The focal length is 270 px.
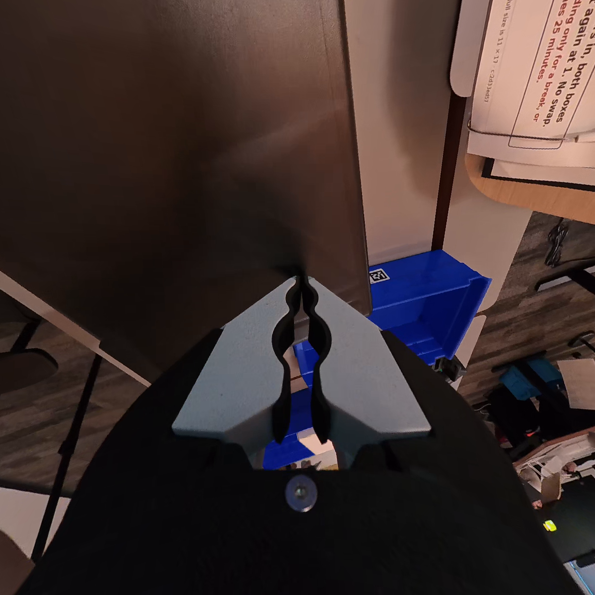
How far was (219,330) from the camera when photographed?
94 millimetres

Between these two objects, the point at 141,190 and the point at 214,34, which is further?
the point at 141,190

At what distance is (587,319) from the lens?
2.48 metres

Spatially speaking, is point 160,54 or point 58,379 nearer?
point 160,54

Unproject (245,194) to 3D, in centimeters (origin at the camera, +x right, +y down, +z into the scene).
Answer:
(-2.2, -4.3, 11.7)

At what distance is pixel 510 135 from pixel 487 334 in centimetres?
250.2

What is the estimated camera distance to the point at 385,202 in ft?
1.25

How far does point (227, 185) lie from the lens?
0.371ft

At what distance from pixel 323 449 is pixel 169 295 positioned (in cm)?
72.3

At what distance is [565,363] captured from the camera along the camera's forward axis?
2.56m

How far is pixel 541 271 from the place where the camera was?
5.977 ft

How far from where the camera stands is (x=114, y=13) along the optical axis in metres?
0.08

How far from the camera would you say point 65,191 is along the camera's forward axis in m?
0.10

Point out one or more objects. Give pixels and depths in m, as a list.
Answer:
- floor (539, 311): 2.189 m
- dark panel (158, 117): 0.093 m
- blue bin (434, 311): 0.528 m
- printed sheet (539, 64): 0.184 m

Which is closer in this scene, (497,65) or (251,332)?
(251,332)

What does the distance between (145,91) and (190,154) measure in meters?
0.02

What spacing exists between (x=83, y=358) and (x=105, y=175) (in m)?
1.73

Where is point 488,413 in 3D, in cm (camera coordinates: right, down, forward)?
(241.0, 147.0, 340.4)
